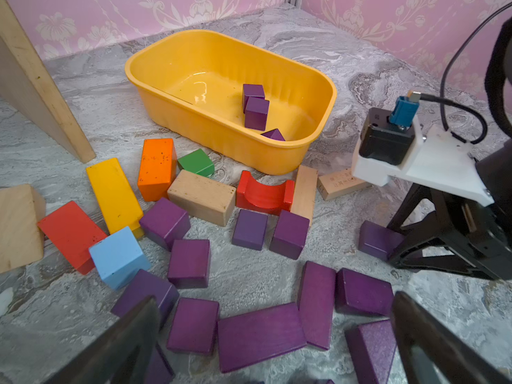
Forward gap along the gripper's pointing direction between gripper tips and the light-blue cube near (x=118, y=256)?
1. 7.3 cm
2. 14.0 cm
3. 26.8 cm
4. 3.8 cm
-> 1
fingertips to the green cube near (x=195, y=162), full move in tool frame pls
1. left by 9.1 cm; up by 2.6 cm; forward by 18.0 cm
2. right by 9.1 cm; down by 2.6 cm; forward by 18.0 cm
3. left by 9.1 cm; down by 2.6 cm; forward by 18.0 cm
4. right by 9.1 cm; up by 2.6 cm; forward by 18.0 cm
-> 3
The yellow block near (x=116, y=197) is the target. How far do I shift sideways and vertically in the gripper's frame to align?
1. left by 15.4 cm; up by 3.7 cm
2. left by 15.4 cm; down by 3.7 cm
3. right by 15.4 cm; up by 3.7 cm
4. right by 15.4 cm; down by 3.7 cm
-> 2
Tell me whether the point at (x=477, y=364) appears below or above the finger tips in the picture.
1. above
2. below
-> 2
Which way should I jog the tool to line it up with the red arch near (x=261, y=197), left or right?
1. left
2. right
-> 1
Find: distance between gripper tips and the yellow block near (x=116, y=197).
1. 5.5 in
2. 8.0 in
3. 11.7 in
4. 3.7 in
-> 2
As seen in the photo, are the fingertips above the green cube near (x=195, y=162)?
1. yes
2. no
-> 2
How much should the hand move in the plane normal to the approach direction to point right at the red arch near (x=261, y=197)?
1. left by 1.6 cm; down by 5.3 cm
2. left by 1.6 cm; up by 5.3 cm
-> 1
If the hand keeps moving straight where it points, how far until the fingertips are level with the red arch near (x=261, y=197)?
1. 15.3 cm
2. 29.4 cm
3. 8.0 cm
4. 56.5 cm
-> 1
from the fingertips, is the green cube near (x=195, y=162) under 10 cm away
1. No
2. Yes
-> 1
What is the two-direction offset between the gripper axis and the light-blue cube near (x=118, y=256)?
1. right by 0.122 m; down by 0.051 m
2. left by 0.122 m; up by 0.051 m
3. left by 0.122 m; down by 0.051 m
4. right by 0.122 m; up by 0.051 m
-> 3
